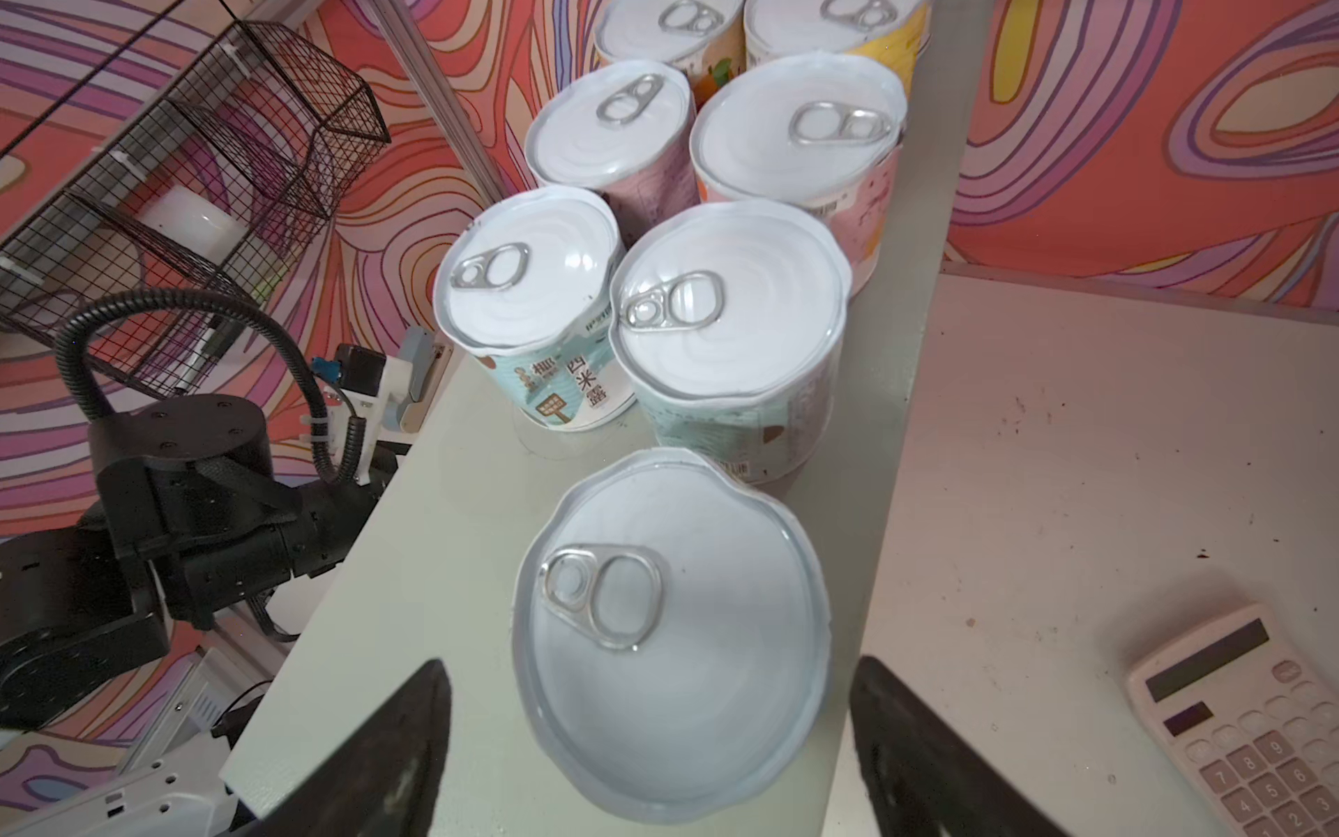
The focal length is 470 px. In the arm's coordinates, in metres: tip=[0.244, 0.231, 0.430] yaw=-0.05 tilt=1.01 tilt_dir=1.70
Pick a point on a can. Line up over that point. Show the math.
Can: at (527, 268)
Going straight down, the gripper lands at: (651, 687)
Error right in the picture ≈ -0.046 m
Error up in the picture ≈ 0.131 m
Picture right, in the arm's axes = (cos(yaw), sin(yaw)) = (cos(-0.05), sin(-0.05)) = (0.999, -0.050)
Picture up, in the arm's axes = (-sin(yaw), cos(yaw)) = (0.050, 0.999)
Move = error right × picture right + error up × picture up = -0.046 × (0.999, -0.050) + 0.131 × (0.050, 0.999) = (-0.039, 0.133) m
Target = tip + move = (0.244, 0.231) + (-0.039, 0.133) = (0.205, 0.364) m
Distance to move = √((-0.039)² + 0.133²) = 0.139 m
Lined up to begin with (within 0.02 m)? 0.139 ≥ 0.02, so no
